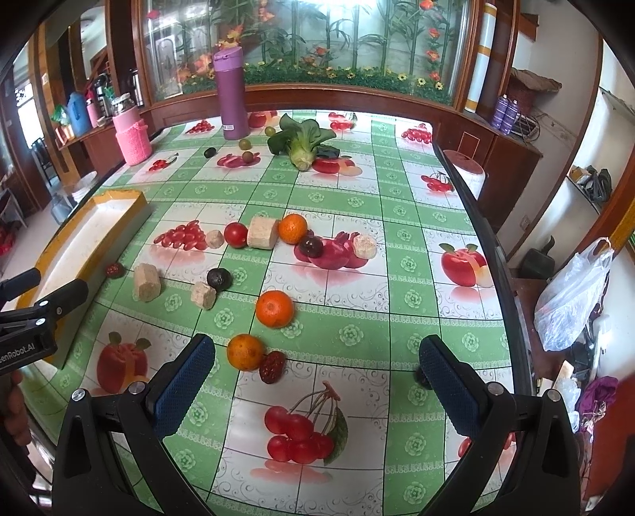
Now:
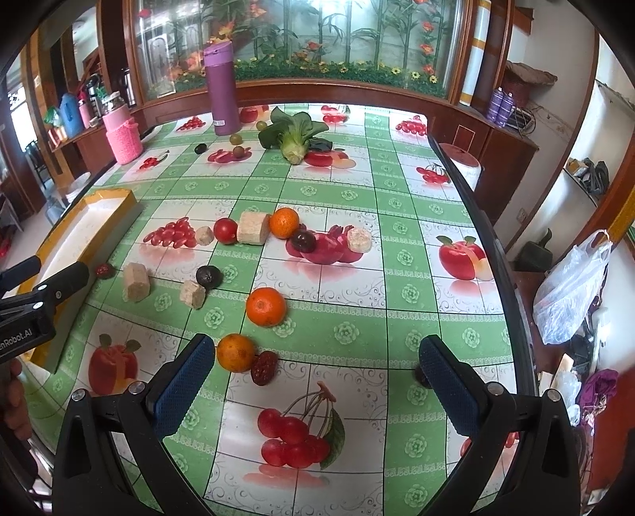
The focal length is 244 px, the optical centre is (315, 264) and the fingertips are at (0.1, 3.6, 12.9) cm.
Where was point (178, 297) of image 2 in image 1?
[189, 298]
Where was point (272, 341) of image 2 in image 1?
[280, 341]
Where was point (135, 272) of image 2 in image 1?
[147, 272]
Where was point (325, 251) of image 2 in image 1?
[332, 257]
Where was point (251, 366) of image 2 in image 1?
[260, 365]
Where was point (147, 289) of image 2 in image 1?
[158, 289]
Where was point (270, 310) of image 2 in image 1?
[279, 312]
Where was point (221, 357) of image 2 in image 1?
[231, 356]
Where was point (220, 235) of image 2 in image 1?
[231, 239]
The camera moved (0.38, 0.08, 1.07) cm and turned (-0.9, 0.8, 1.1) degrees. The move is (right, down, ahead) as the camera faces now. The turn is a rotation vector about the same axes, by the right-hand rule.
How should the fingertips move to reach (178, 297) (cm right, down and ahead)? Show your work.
In image 1: (189, 298)
Lens distortion: too large to triangulate
Depth by eye ≈ 22.6 cm
Right of the camera ≈ -14.4 cm
Down from the camera ≈ 3.5 cm
From the fingertips = (right, down, depth) − fingertips = (-14.4, 3.5, 22.6) − (0.1, 3.6, 12.9) = (-14.5, -0.1, 9.7) cm
Would closing now pinch that exact spot? no
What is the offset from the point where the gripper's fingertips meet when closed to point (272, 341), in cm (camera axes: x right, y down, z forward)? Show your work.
In image 1: (280, 341)
Lens distortion: small
Without the rotation = (280, 341) rotated by (0.9, -0.8, -1.1) degrees = (278, 338)
Disparity in x = 278 − 272 = 6 px, too small to triangulate
Depth by eye ≈ 20.7 cm
Right of the camera ≈ -3.9 cm
Down from the camera ≈ 6.8 cm
From the fingertips = (right, down, depth) − fingertips = (-3.9, 6.8, 20.7) − (0.1, 3.6, 12.9) = (-4.0, 3.2, 7.8) cm
Would closing now pinch that exact spot? no
